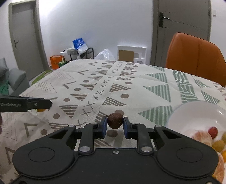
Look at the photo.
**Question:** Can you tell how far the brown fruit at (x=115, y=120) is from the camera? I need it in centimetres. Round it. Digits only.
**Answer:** 13

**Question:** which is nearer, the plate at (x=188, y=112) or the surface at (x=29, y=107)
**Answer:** surface at (x=29, y=107)

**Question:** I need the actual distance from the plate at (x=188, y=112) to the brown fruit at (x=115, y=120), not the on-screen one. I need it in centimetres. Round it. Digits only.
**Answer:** 13

